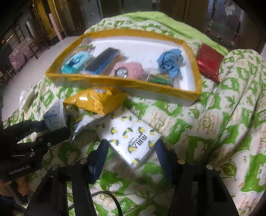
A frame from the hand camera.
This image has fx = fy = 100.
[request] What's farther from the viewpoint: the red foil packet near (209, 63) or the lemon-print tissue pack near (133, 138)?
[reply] the red foil packet
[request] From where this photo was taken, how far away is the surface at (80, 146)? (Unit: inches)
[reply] 5.5 in
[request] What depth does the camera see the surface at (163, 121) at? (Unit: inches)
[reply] 5.7 in
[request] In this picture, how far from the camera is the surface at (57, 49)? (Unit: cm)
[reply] 128.7 cm
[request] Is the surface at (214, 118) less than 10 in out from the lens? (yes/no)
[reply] yes
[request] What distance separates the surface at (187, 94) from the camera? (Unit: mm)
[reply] 121 mm
